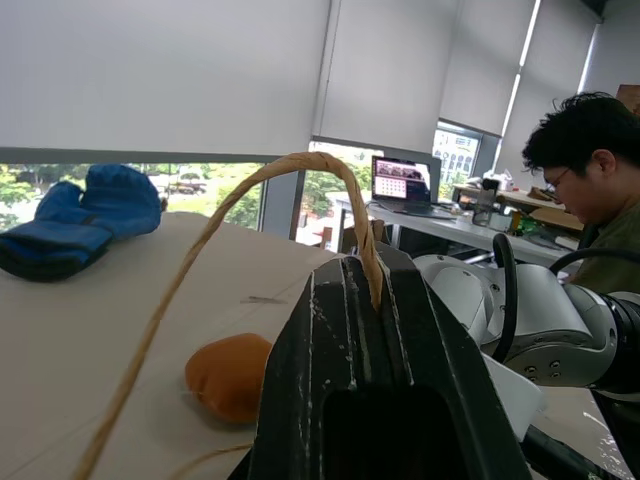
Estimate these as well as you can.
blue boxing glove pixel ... (x=79, y=214)
